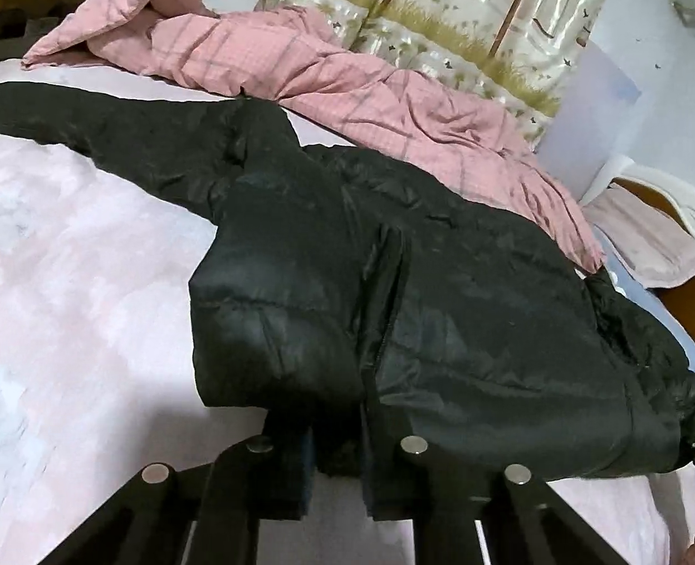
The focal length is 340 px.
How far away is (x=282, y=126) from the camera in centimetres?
29.1

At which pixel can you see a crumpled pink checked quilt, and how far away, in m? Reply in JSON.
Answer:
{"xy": [333, 74], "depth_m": 0.590}

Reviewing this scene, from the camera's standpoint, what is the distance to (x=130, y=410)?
0.116 meters

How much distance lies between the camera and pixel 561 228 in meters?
0.649

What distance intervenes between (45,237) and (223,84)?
0.476m

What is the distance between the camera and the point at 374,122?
56.9 centimetres

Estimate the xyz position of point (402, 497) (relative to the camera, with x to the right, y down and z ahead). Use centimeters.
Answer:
(1.3, 4.8, 6.5)

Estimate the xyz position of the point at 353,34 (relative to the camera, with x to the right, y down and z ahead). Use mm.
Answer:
(32, -878, 977)

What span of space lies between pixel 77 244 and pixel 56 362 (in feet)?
0.295

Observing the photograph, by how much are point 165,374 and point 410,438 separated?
11.5 centimetres

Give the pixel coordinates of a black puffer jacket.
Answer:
(389,275)

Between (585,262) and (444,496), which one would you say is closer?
(444,496)

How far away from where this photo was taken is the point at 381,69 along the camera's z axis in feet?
2.097

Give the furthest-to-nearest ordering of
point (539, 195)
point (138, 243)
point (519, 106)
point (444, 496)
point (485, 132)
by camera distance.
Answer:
1. point (519, 106)
2. point (485, 132)
3. point (539, 195)
4. point (138, 243)
5. point (444, 496)

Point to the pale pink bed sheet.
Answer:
(27, 308)

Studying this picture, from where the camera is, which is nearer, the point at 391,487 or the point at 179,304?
the point at 391,487

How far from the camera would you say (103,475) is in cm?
9.0

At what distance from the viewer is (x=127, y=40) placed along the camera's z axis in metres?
0.408

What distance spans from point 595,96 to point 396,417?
5.688 ft

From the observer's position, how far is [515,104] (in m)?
1.096
